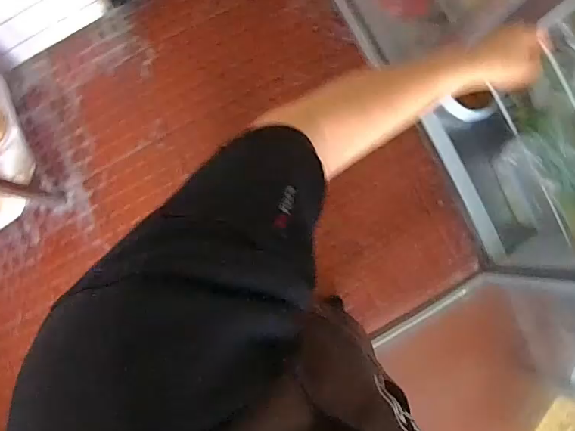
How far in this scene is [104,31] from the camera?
4.536 feet

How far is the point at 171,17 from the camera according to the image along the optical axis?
1409 millimetres

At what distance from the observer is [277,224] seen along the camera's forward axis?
0.269m

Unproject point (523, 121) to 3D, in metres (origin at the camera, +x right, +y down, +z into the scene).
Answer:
(0.550, -0.207, 0.975)

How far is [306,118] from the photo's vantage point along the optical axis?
36.4 cm

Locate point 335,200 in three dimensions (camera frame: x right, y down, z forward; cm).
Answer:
(14.3, -4.6, 139.7)

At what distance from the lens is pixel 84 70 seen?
1377 mm

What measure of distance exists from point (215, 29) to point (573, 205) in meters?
1.193

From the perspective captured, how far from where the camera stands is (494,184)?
4.301ft

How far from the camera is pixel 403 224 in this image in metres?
1.449

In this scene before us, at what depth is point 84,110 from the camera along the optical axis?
1.373m

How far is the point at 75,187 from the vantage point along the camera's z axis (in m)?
1.379

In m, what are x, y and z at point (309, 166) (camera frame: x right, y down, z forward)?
(0.015, -0.035, 0.334)
